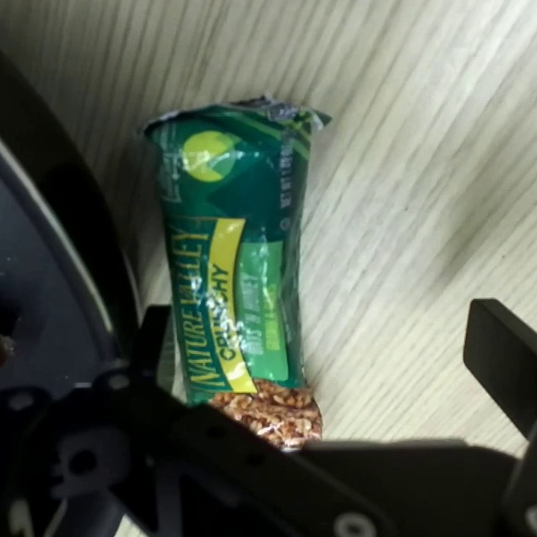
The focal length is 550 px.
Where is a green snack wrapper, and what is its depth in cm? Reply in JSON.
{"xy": [234, 146], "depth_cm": 14.0}
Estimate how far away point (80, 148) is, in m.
0.180
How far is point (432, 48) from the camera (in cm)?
14.9
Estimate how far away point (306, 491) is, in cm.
7.7
